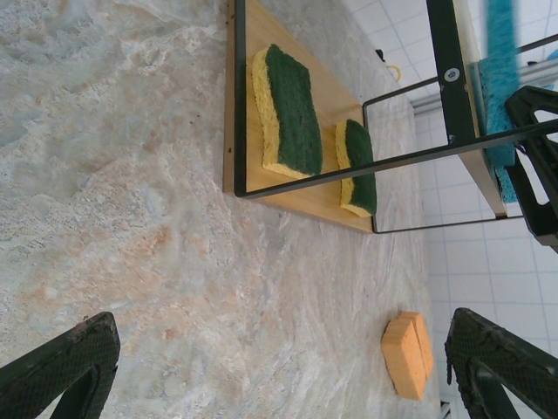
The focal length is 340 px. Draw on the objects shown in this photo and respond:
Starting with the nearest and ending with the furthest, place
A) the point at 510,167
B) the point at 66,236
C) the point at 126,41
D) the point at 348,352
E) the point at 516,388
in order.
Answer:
the point at 516,388 < the point at 66,236 < the point at 126,41 < the point at 510,167 < the point at 348,352

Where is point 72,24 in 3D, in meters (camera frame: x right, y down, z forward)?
(-0.117, -0.106, 0.193)

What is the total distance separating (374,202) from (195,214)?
270 millimetres

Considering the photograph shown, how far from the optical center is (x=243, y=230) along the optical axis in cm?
28.7

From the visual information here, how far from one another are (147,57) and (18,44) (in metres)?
0.078

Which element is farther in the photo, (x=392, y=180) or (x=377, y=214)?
(x=392, y=180)

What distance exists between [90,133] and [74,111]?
0.046 feet

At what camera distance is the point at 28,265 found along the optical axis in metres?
0.161

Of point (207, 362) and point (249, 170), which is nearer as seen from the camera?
point (207, 362)

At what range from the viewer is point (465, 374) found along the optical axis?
8.6 centimetres

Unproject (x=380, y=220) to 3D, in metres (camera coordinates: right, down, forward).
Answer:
(0.167, 0.015, 0.557)

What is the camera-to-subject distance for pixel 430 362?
573mm

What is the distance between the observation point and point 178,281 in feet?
0.749

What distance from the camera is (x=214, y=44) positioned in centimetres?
28.8

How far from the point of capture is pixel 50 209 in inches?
6.76

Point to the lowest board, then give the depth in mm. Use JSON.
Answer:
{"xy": [327, 201], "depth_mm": 389}

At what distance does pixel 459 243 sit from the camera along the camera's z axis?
812 millimetres
